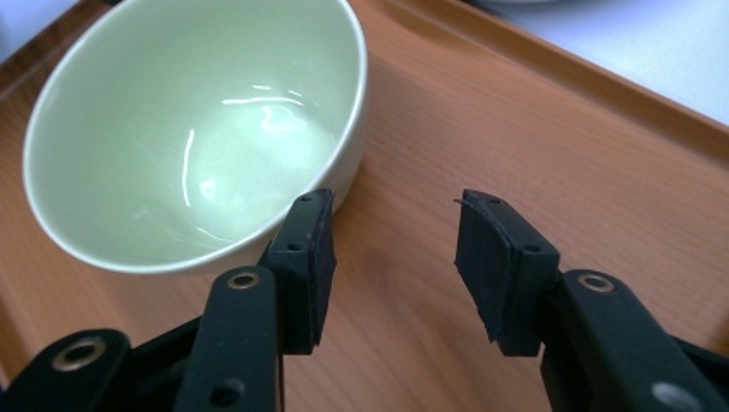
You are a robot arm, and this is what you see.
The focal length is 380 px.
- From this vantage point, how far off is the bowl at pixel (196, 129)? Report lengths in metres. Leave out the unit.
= 0.181
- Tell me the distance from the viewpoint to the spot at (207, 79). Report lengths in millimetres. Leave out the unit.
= 174
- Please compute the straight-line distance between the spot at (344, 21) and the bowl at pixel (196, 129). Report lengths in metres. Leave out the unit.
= 0.096
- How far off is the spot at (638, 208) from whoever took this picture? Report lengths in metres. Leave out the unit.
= 0.144
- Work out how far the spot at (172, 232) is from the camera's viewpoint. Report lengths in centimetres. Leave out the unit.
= 16.0
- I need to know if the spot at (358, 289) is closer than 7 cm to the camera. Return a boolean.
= False
